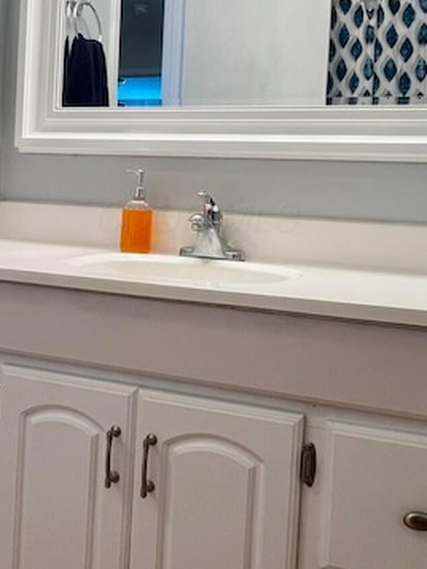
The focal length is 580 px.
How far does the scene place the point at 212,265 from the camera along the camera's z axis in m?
1.22

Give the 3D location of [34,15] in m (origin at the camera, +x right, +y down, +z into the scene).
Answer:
(-0.46, -0.69, 1.39)

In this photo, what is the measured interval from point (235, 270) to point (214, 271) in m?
0.04

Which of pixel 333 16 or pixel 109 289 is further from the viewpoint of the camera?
pixel 333 16

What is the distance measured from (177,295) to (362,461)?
34 cm

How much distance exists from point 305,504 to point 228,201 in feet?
2.13

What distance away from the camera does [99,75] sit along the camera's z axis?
1367 mm

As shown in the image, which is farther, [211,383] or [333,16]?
[333,16]

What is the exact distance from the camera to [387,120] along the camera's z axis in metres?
1.18

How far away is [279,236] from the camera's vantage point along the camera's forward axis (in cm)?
125

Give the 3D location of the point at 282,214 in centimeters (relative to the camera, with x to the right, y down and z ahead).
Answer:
(15, -16, 125)

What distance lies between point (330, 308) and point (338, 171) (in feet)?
1.75

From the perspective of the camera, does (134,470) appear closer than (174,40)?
Yes

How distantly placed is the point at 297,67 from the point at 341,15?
14 centimetres

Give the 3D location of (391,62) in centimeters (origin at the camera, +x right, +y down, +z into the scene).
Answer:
(37, -47, 117)

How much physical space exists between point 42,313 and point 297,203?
23.3 inches

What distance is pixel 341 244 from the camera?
121cm

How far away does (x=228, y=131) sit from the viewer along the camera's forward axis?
1.28m

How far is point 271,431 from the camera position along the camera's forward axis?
880mm

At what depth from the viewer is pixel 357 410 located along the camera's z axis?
0.84 m

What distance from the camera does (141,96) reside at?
1.35 m
